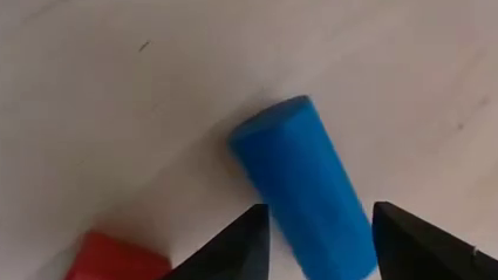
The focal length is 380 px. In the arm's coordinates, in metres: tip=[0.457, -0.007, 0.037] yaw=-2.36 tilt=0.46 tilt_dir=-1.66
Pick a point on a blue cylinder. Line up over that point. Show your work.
Blue cylinder: at (306, 190)
Going straight down, the gripper lands at: (298, 216)
Offset right in the image ≈ 0.001 m
Offset up in the image ≈ 0.009 m
Image right, in the arm's axes = (cos(yaw), sin(yaw)) = (cos(-2.36), sin(-2.36)) = (-0.710, -0.704)
Image up, in the arm's axes = (-sin(yaw), cos(yaw)) = (0.704, -0.710)
Move = offset right · image right + offset up · image up = 0.001 · (-0.710, -0.704) + 0.009 · (0.704, -0.710) = (0.006, -0.007) m
Target = tip + move = (0.457, -0.007) + (0.006, -0.007) = (0.463, -0.014) m
Length of the move = √(0.006² + (-0.007)²) = 0.009 m
Lined up to begin with (within 0.02 m)? 0.009 < 0.02, so yes
